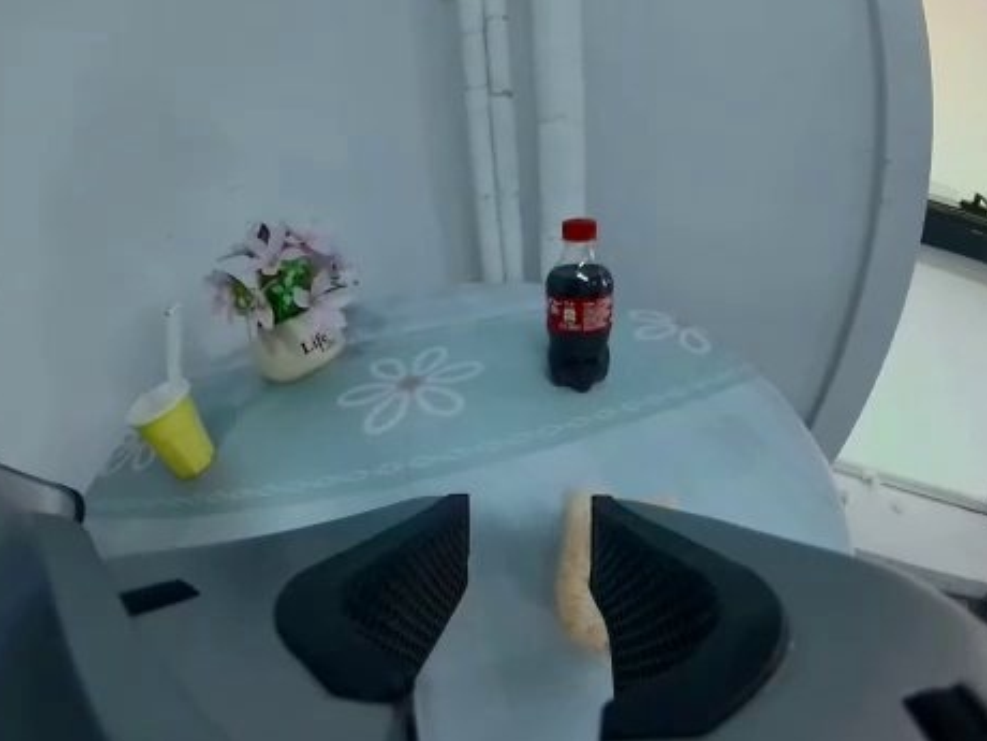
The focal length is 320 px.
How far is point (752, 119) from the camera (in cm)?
45.2
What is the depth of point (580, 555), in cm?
15.4
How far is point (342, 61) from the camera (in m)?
0.572
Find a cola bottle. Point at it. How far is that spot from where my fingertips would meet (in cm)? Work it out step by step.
Where the fingertips would meet: pixel (502, 493), depth: about 10.7 cm
Cola bottle: pixel (578, 282), depth: about 26.8 cm
Ahead = object depth - fingertip depth = 26.8 - 10.7 = 16.1 cm
Right of the fingertips: about 5.4 cm
Down from the fingertips: about -10.2 cm
Total distance = sqrt(ahead^2 + right^2 + down^2) = sqrt(16.1^2 + 5.4^2 + (-10.2)^2) = 19.8 cm
